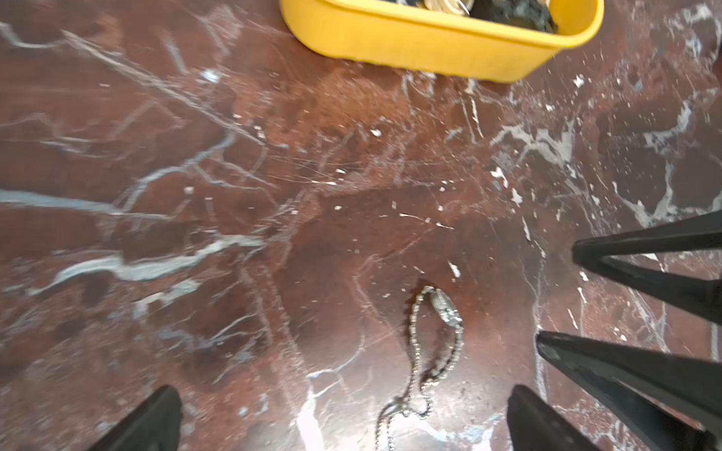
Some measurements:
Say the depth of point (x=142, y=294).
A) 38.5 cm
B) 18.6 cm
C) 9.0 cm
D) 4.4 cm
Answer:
B
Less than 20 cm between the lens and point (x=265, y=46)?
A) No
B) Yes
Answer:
A
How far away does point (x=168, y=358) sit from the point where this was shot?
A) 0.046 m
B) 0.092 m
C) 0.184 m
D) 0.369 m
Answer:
C
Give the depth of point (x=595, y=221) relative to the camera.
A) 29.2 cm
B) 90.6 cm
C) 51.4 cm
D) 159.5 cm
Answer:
A
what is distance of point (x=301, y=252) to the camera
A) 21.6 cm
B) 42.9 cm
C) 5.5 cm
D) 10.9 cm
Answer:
A
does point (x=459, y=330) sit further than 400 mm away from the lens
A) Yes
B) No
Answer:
B
